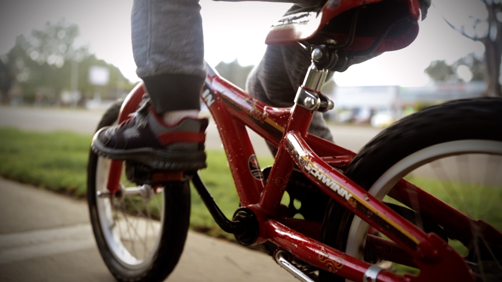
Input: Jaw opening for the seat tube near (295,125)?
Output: 3.2 cm.
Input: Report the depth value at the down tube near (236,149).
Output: 102.6 cm.
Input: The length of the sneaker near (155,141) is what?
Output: 17.7 cm.
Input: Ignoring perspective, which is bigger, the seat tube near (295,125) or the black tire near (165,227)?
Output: The black tire.
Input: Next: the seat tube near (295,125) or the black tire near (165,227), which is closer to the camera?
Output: The seat tube.
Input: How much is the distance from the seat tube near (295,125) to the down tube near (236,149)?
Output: 16.1 cm.
